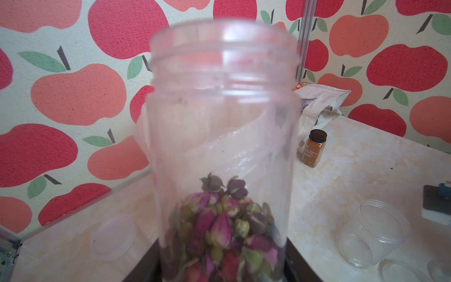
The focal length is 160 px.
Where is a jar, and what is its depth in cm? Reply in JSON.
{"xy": [376, 229], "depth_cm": 24.5}
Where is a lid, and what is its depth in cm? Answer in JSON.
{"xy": [318, 136], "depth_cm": 44.1}
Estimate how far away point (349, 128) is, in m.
0.61
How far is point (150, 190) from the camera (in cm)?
49.0
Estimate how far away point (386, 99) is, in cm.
59.3
